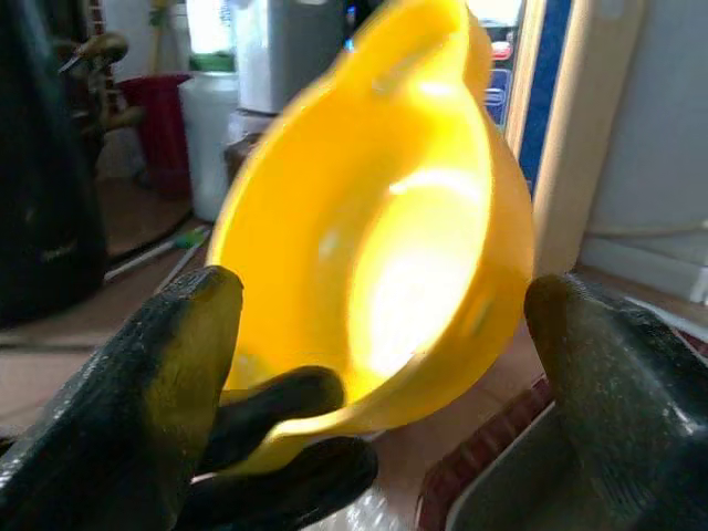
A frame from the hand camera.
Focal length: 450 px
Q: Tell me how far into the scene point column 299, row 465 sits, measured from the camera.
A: around 11.8 centimetres
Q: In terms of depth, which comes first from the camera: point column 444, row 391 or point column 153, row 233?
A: point column 444, row 391
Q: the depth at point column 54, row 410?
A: around 5.6 centimetres
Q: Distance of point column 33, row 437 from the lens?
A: around 5.3 centimetres
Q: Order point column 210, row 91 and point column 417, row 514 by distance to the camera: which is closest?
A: point column 417, row 514
